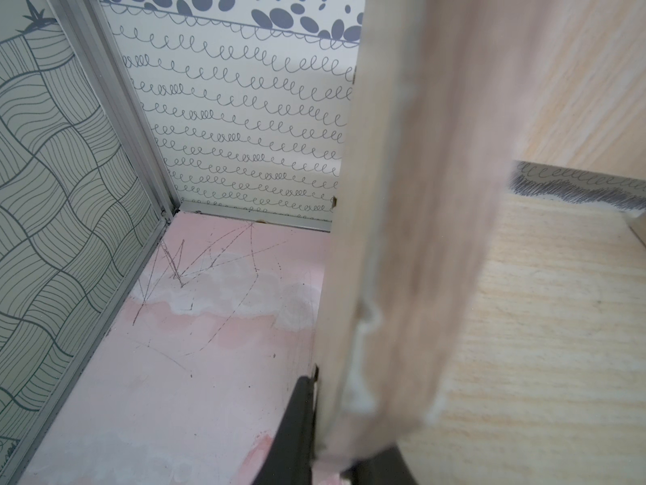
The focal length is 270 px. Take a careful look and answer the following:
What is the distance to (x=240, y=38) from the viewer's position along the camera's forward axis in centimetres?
31.4

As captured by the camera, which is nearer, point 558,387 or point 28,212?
point 558,387

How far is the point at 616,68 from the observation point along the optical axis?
0.372ft

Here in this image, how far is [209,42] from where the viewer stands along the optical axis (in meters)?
0.321

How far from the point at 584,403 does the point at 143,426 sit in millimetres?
372

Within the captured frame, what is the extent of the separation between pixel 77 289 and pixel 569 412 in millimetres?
493

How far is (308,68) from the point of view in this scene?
32.8 cm

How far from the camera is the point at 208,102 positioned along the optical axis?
37.5 centimetres

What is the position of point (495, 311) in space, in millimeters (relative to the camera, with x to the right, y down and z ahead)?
(80, 30, 124)

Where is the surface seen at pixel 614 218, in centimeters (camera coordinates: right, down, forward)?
(18.9, -1.4, 16.8)

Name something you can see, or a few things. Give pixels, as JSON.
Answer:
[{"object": "sloped side panel", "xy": [410, 210]}]

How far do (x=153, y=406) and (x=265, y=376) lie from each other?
0.121 metres

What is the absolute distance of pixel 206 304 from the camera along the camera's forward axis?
1.254 feet

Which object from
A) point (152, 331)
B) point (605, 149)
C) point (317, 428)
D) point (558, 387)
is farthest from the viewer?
point (152, 331)

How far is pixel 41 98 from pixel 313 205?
0.348 metres

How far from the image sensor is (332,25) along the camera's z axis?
11.55 inches

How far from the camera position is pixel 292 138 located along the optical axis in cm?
39.8

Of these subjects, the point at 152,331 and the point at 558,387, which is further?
the point at 152,331
